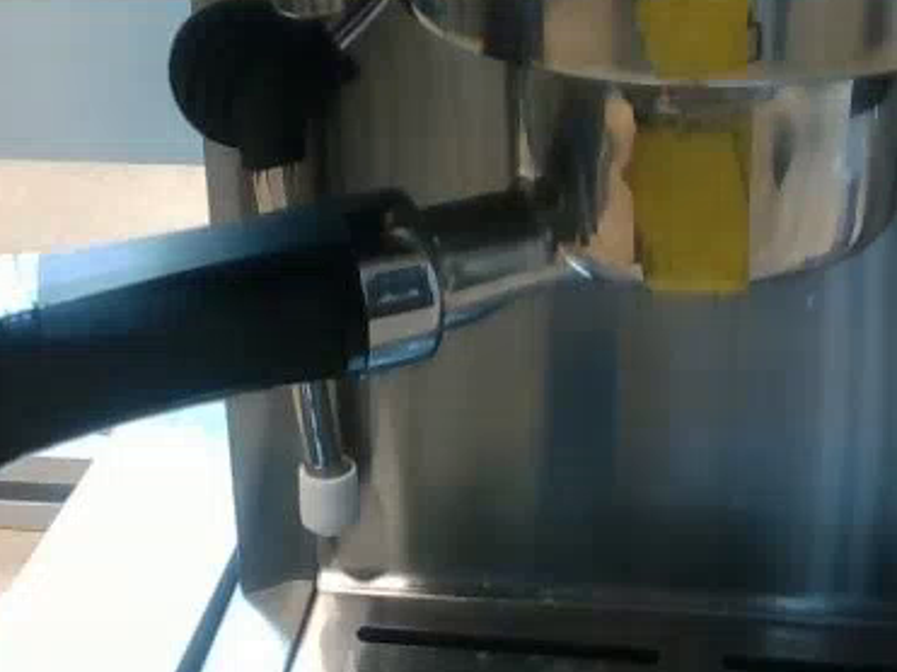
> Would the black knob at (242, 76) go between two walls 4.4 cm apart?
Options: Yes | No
Yes
